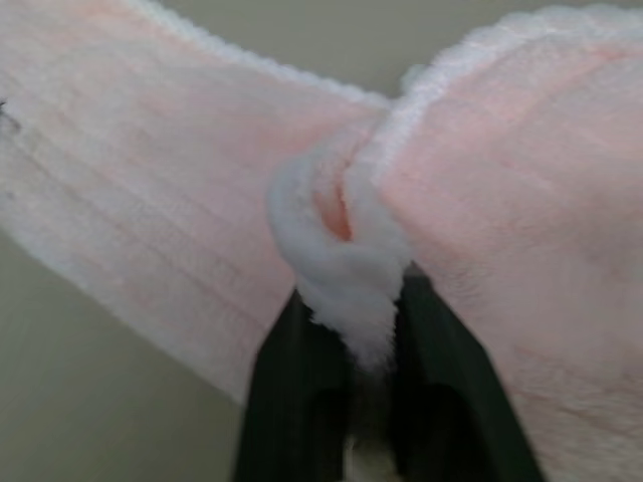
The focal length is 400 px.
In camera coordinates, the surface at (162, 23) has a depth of 7 inches.
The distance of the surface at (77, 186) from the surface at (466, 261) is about 5 inches.
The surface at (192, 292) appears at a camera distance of 4 inches.
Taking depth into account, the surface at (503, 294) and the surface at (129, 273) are 4 inches apart.
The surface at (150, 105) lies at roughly 5 inches from the camera.
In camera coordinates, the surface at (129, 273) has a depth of 4 inches.
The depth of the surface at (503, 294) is 3 inches.
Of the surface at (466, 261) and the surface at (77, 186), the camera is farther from the surface at (77, 186).
